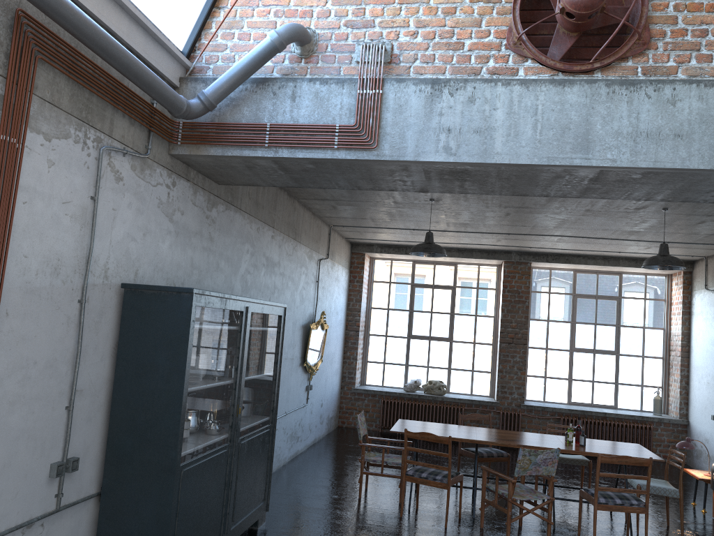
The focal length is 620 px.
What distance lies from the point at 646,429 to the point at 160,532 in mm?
10332

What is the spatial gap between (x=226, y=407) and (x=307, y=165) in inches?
85.8

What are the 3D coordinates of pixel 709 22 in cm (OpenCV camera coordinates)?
(264, -184, 463)

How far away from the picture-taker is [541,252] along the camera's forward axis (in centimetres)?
1250

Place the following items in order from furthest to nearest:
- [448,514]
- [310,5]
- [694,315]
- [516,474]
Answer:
[694,315] > [448,514] > [516,474] > [310,5]

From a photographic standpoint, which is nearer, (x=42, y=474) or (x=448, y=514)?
(x=42, y=474)

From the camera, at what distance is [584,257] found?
40.8 ft

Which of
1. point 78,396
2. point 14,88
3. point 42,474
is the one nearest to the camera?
point 14,88

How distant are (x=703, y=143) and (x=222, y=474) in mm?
4558

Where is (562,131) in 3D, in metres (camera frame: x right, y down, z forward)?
(1.54, -1.02, 4.63)

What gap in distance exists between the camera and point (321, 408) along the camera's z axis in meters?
11.4

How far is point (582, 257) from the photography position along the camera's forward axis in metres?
12.4

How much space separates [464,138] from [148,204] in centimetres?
253

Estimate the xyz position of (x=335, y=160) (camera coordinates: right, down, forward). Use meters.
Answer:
(-0.17, -0.87, 4.97)

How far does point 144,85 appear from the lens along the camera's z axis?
14.0 feet

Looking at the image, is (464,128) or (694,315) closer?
(464,128)

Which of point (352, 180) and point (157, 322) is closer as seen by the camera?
point (157, 322)

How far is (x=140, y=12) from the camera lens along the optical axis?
4477mm

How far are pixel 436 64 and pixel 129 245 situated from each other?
2.79m

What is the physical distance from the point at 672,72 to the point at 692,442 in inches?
364

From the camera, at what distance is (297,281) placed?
9.30 metres

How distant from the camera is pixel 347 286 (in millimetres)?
13157

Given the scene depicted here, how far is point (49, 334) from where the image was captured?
12.6ft
